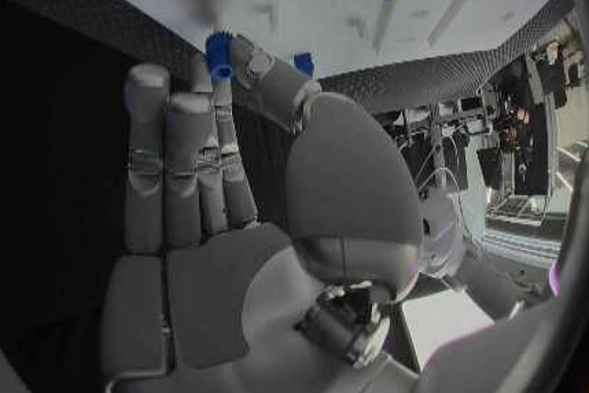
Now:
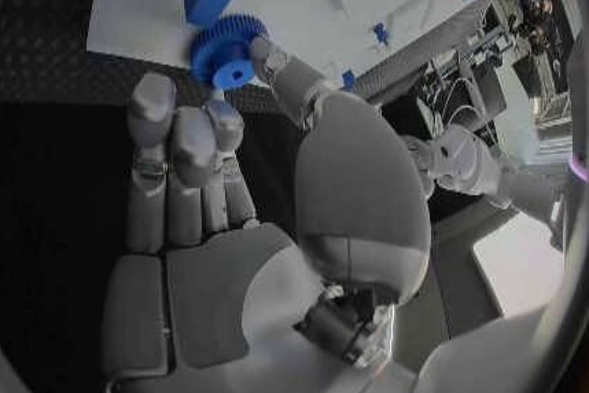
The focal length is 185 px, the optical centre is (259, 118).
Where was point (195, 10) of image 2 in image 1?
moved
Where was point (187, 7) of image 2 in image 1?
moved
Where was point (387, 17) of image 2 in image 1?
out of view
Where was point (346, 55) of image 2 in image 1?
[302, 7]
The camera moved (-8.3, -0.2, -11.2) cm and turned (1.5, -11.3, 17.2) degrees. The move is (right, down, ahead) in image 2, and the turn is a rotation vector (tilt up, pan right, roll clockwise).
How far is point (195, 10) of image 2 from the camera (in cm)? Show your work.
Same point in image 1: it moved, so can't triangulate
Depth by eye ≈ 6.6 cm
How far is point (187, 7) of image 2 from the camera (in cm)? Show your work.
Same point in image 1: it moved, so can't triangulate
Depth by eye ≈ 6.8 cm
